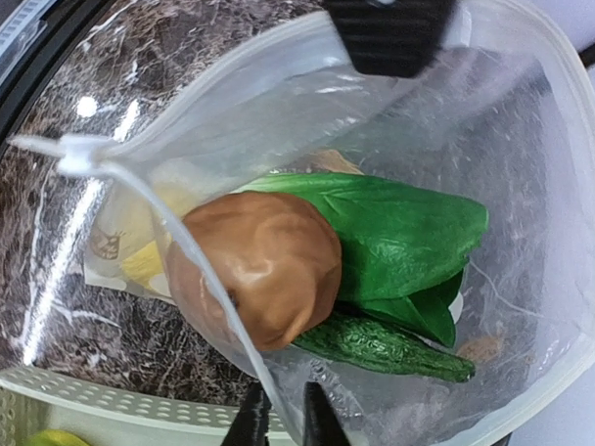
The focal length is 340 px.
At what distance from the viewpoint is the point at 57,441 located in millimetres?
171

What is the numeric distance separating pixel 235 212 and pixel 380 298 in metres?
0.077

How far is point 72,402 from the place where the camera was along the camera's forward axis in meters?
0.151

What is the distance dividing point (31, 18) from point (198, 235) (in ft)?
1.348

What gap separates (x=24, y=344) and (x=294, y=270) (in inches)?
10.99

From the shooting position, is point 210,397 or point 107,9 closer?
point 210,397

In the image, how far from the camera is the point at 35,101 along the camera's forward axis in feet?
0.823

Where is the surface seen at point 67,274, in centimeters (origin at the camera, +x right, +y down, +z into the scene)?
(-19.6, 4.3, 23.6)

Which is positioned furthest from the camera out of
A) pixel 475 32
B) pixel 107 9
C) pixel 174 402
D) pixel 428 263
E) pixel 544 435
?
pixel 544 435

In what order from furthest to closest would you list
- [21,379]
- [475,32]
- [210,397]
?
[210,397] > [21,379] > [475,32]

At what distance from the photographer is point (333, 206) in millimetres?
138

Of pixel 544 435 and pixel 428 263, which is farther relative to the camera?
pixel 544 435

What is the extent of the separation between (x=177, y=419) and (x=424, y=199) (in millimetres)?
205

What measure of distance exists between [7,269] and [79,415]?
143 millimetres

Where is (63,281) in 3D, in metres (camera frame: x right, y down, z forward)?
(-0.199, 0.049, 0.234)

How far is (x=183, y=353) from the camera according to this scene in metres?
0.256

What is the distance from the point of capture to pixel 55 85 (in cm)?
26.1

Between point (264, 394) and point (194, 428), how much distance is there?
13.3cm

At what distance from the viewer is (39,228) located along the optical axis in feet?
0.769

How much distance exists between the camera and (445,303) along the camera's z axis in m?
0.149

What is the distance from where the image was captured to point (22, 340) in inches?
8.22

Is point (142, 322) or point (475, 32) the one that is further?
point (142, 322)

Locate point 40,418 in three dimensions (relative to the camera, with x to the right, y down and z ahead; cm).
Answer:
(-22.1, 17.0, 19.6)
